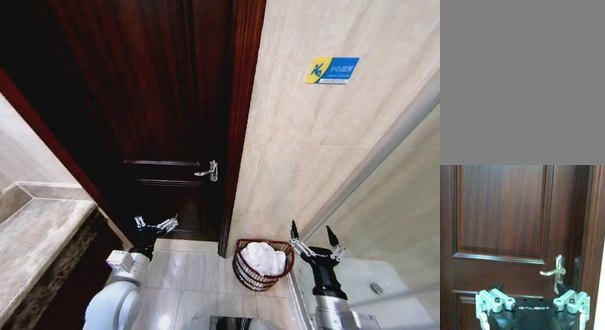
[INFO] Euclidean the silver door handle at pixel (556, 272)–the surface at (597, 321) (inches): 8.9
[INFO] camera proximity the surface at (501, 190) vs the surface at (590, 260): surface at (590, 260)
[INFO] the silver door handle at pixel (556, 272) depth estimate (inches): 21.0
